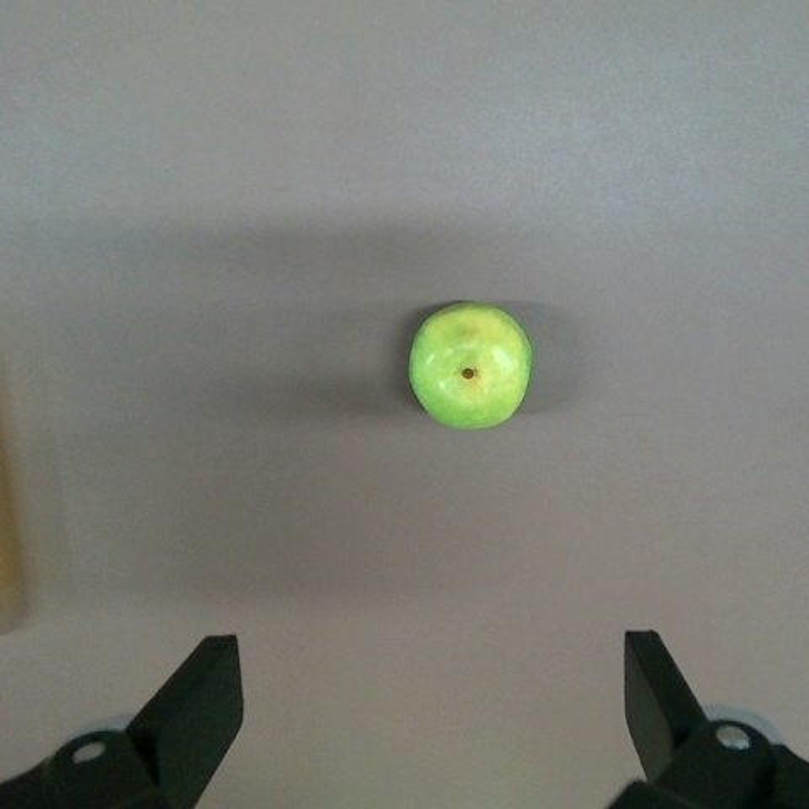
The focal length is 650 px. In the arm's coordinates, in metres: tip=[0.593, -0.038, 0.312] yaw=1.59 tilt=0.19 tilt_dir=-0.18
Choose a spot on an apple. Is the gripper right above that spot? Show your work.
Apple: pixel (469, 363)
Spot straight below the gripper: (468, 385)
Gap right in the image ≈ 0.000 m
Gap up in the image ≈ 0.014 m
Image right, in the arm's axes = (cos(yaw), sin(yaw)) = (cos(1.59), sin(1.59)) = (-0.019, 1.000)
Image up, in the arm's axes = (-sin(yaw), cos(yaw)) = (-1.000, -0.019)
Move = gap right × image right + gap up × image up = 0.000 × (-0.019, 1.000) + 0.014 × (-1.000, -0.019) = (-0.014, 0.000) m
Goal = tip + move = (0.593, -0.038) + (-0.014, 0.000) = (0.579, -0.038) m
Length of the move = √((-0.014)² + 0.000²) = 0.014 m
Lined up (within 0.02 m)? 0.014 < 0.02, so yes
